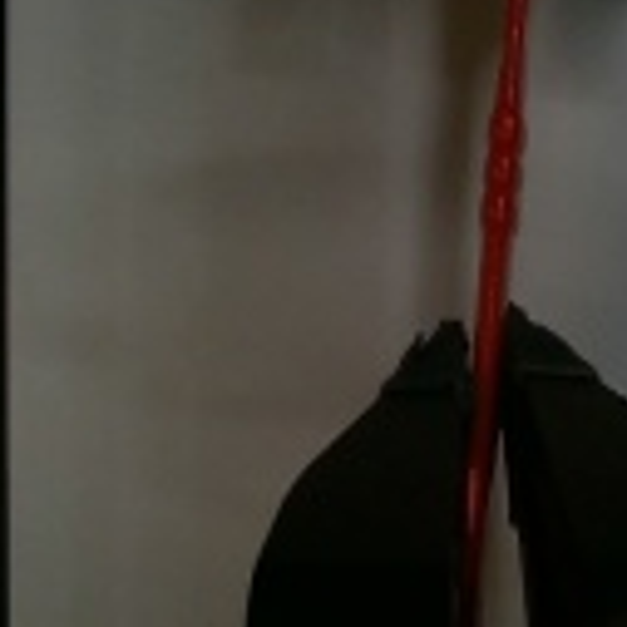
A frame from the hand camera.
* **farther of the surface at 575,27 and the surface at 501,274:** surface at 575,27
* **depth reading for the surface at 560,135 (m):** 0.16
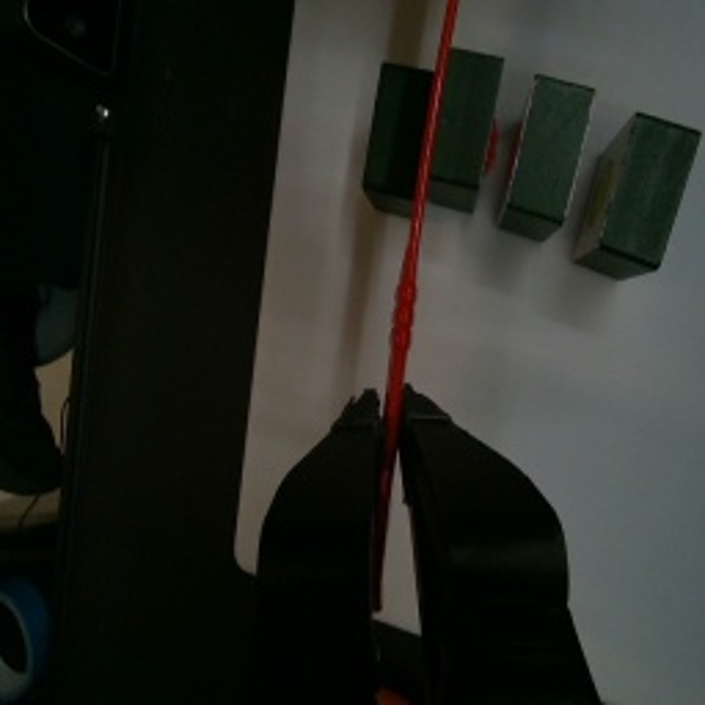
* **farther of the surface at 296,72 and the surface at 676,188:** surface at 296,72
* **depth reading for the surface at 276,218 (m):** 0.21
